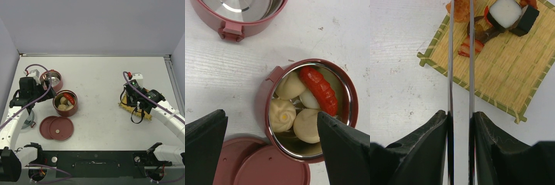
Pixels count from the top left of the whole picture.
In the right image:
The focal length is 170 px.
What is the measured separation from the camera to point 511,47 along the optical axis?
30.7 cm

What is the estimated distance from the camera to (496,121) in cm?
32.8

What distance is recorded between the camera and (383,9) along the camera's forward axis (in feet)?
0.914

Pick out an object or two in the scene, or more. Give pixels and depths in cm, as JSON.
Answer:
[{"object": "white block", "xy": [505, 13], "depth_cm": 25.0}, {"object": "woven mat", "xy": [517, 73], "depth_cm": 31.3}]

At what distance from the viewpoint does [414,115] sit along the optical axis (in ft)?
1.015

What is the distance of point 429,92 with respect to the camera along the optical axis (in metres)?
0.307

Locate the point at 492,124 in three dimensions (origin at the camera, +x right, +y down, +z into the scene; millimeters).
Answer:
(19, 20, 105)

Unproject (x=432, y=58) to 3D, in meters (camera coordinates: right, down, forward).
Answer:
(-0.049, -0.058, 0.280)

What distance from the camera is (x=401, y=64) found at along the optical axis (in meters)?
0.294

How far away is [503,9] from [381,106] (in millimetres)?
261

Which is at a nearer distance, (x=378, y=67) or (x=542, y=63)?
(x=378, y=67)

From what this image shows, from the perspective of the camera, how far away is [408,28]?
0.943ft

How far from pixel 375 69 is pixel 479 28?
19.4 cm

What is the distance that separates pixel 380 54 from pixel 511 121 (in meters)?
0.272

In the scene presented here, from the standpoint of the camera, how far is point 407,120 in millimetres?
309

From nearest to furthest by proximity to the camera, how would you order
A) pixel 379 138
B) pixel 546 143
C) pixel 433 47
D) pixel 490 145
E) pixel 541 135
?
pixel 546 143
pixel 490 145
pixel 433 47
pixel 379 138
pixel 541 135

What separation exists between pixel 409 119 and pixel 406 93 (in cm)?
5.0

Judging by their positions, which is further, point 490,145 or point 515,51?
point 515,51
